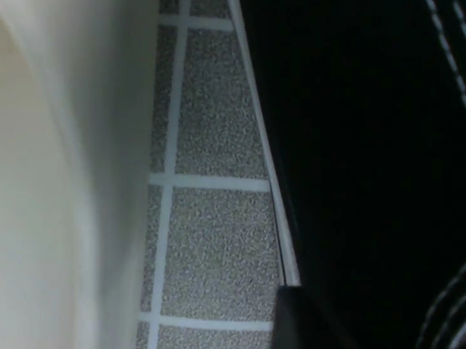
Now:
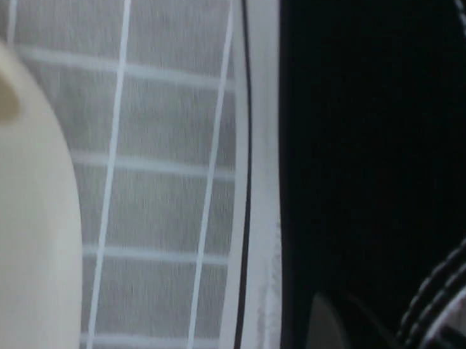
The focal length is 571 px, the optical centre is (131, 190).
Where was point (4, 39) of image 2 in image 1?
out of view
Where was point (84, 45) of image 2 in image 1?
out of view
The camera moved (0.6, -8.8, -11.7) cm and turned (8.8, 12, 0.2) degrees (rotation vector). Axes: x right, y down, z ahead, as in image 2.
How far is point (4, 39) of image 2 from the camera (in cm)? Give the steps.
Match in image 1: out of view, so can't triangulate
Depth by eye ~ 24.2 cm
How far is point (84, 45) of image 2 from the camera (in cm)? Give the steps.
Match in image 1: out of view, so can't triangulate
Depth by eye ~ 25.0 cm
